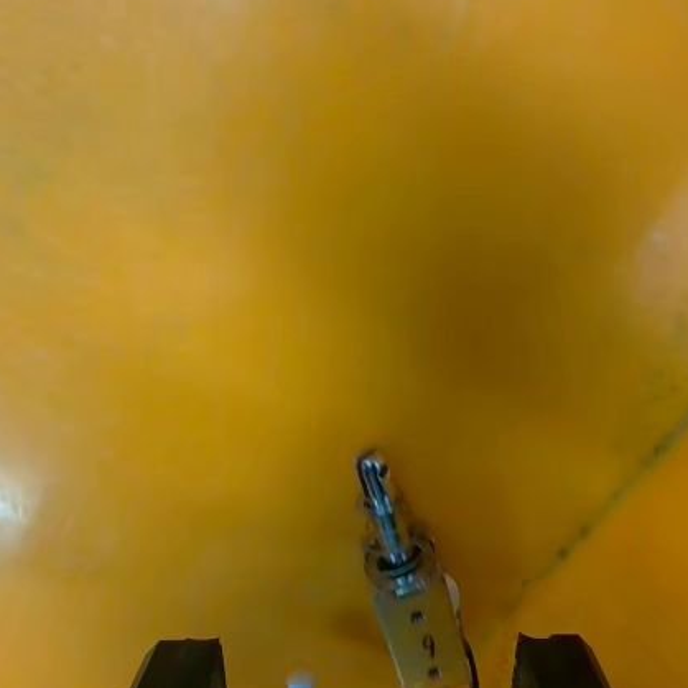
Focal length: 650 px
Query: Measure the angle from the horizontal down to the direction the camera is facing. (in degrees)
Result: 66
